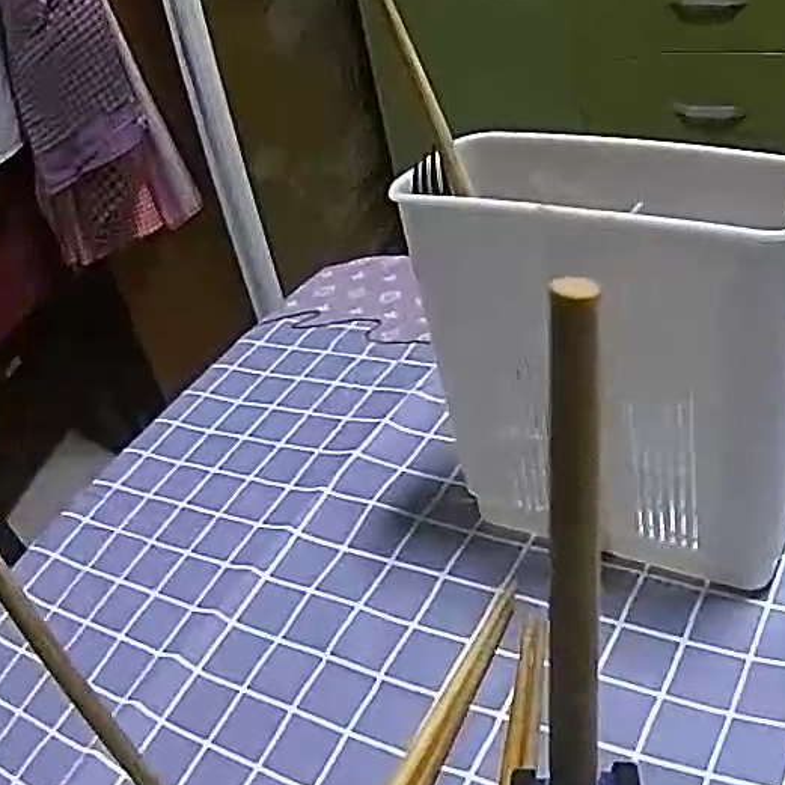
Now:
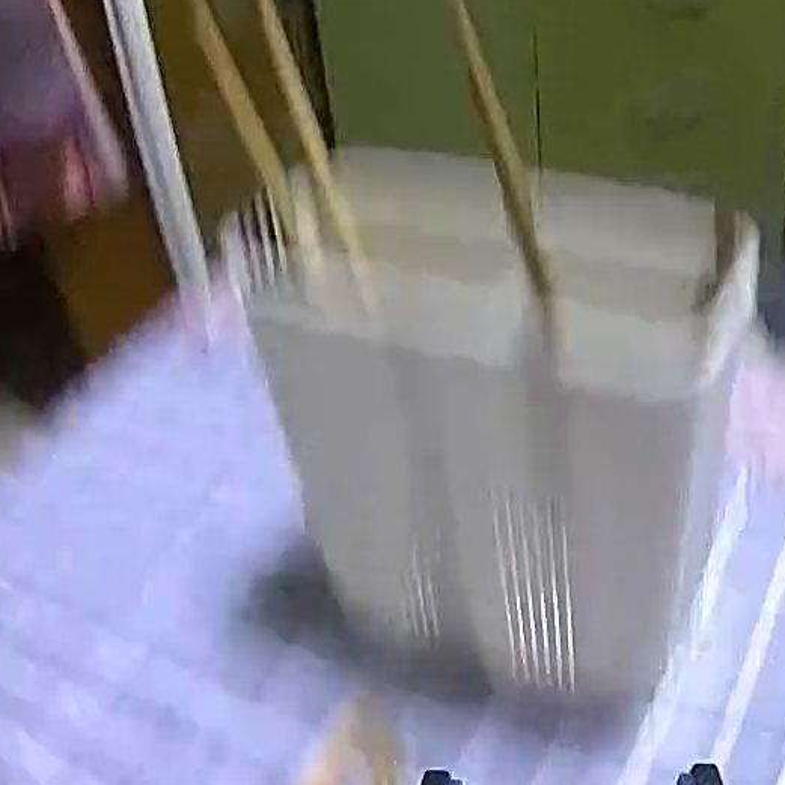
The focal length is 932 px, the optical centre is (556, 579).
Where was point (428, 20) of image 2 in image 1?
[474, 41]
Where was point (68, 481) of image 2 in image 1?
[198, 446]
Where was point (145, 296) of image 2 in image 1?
[215, 315]
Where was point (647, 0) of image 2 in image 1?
[684, 12]
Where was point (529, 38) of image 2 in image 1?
[573, 54]
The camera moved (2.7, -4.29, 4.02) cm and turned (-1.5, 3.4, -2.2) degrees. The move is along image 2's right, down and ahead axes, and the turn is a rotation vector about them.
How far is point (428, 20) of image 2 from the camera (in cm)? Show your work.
Same point in image 1: (474, 41)
Lens distortion: too large to triangulate
Estimated depth ~ 142.5 cm
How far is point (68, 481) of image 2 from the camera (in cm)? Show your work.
Same point in image 1: (198, 446)
Lens distortion: too large to triangulate
Estimated depth ~ 42.5 cm
